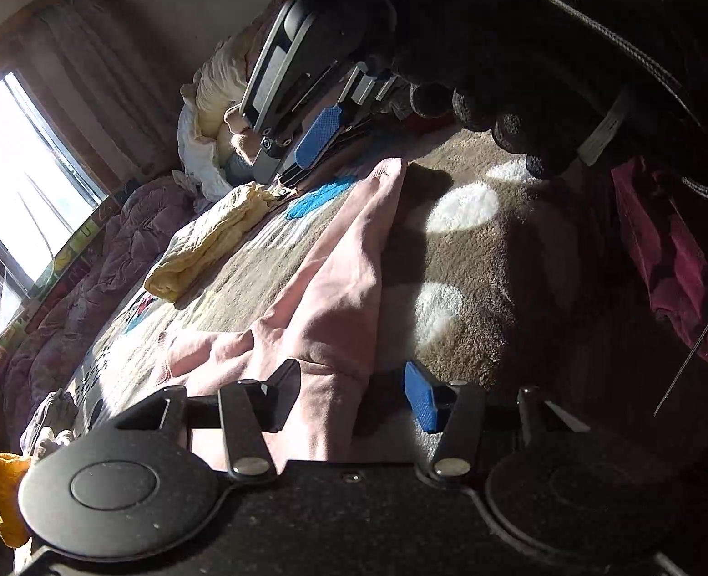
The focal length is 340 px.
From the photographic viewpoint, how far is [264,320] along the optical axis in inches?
10.04

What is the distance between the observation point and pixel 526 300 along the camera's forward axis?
0.577ft

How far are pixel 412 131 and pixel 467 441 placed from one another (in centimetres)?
42.8

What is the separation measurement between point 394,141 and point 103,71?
196.5 cm

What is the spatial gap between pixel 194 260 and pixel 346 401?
47.4 cm

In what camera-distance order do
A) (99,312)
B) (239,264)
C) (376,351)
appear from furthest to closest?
(99,312), (239,264), (376,351)

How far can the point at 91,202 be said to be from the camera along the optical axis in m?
1.419

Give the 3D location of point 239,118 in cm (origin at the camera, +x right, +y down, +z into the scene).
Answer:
(-16.4, -24.3, 42.4)

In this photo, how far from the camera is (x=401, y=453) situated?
149mm

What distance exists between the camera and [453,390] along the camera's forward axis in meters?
0.100

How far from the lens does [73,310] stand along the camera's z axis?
1170mm

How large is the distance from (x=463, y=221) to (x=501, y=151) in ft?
0.332

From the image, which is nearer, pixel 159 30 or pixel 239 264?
pixel 239 264

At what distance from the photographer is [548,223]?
206 millimetres

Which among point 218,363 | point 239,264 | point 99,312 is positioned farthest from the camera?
point 99,312

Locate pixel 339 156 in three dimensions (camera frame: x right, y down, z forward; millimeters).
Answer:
(-23, -216, 530)

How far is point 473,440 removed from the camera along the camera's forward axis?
6.9 cm

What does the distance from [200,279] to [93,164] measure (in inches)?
61.59

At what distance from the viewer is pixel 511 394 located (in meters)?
0.145

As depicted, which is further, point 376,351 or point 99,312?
point 99,312

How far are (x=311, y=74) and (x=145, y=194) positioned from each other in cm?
161.9

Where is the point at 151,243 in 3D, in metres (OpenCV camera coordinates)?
(-0.888, -0.197, 1.291)
